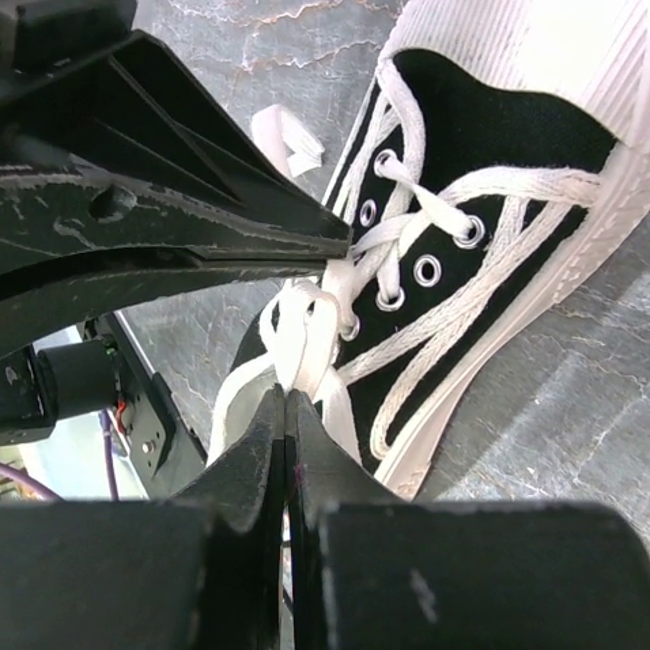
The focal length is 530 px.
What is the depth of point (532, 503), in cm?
3.4
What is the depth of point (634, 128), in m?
0.116
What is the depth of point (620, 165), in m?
0.120
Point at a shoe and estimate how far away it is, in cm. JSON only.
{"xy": [522, 129], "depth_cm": 12.8}
